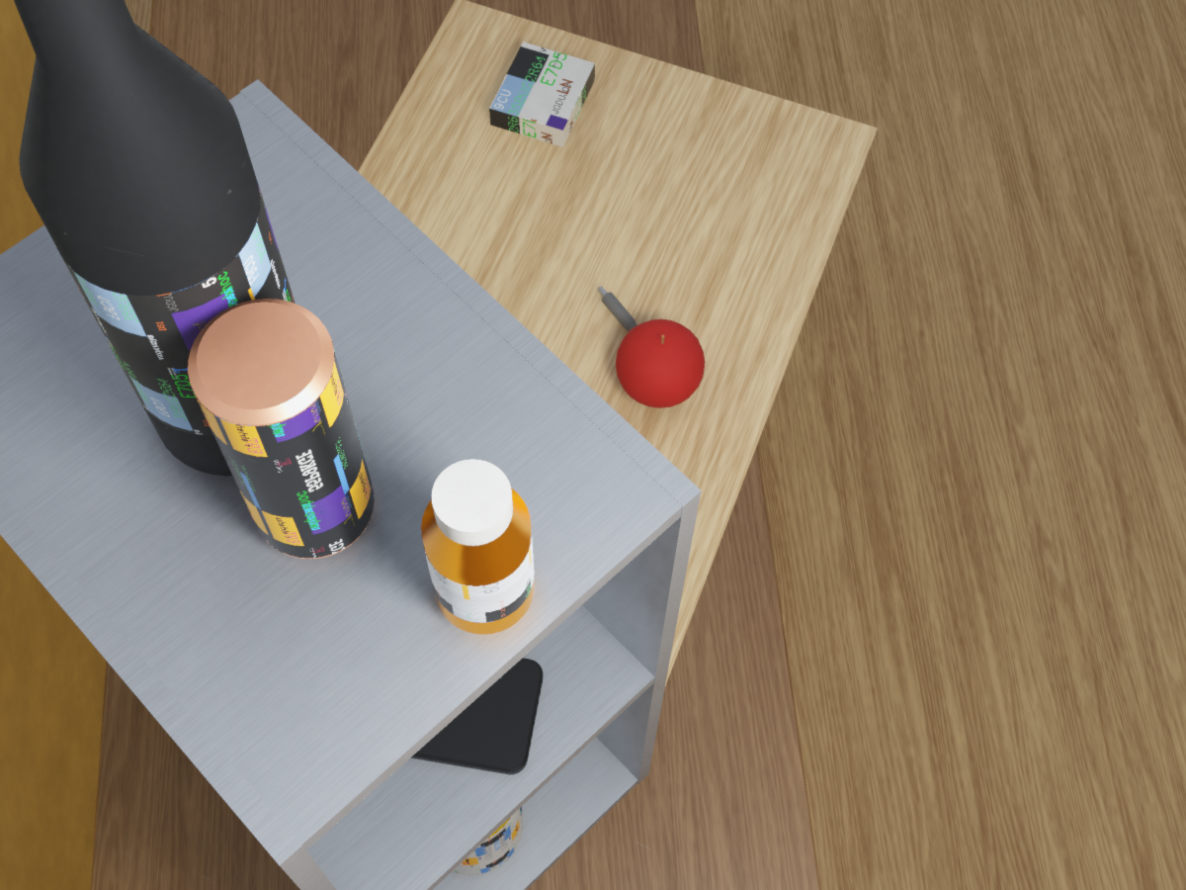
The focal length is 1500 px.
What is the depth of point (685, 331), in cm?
121.9
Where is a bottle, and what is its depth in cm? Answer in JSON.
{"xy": [478, 548], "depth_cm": 56.9}
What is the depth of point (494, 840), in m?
0.994
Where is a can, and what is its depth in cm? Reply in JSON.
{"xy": [284, 425], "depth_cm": 54.0}
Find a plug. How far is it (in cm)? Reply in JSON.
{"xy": [617, 310], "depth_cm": 128.6}
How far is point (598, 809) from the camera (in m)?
1.094
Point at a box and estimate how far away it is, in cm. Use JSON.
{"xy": [542, 94], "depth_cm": 137.1}
